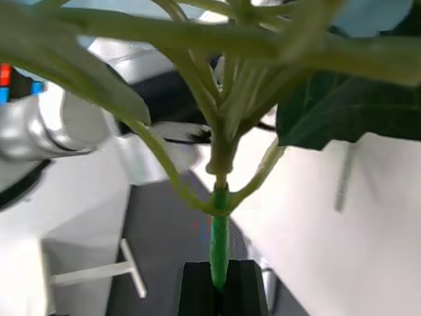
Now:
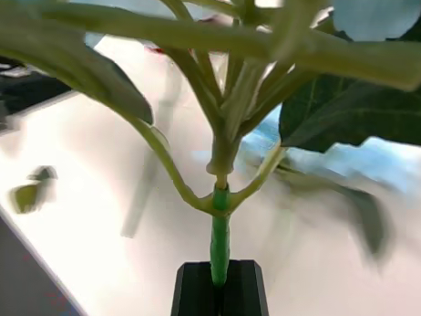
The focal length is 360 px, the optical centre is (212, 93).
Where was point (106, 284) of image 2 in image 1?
[272, 213]
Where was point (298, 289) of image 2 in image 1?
out of view
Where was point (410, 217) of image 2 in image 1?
out of view
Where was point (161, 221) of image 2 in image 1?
[344, 158]
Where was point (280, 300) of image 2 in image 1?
out of view
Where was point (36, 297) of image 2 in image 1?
[176, 217]
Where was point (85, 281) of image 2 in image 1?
[249, 207]
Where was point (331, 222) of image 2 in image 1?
out of view
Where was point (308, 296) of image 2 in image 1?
out of view
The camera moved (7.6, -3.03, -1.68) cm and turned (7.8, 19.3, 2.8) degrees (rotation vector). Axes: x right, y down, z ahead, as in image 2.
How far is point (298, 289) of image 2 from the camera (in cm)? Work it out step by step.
In image 1: out of view, so can't triangulate
Estimated depth ≈ 32.1 cm
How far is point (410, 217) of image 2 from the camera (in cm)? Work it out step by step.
In image 1: out of view, so can't triangulate
Estimated depth ≈ 27.2 cm
